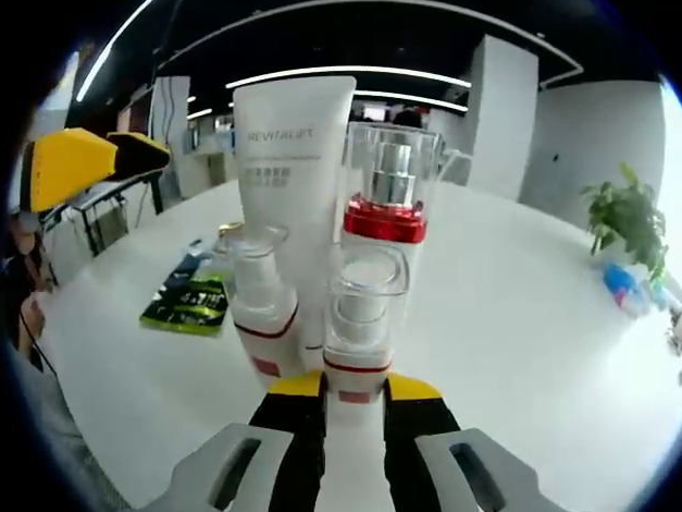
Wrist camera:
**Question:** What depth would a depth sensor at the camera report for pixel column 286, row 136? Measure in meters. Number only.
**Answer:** 0.088

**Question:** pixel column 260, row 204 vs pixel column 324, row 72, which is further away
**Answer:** pixel column 324, row 72

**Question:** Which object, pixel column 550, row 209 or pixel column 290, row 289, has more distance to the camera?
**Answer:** pixel column 550, row 209

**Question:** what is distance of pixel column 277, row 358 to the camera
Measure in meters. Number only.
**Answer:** 0.105

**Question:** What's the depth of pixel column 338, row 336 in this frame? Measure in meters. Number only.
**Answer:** 0.082

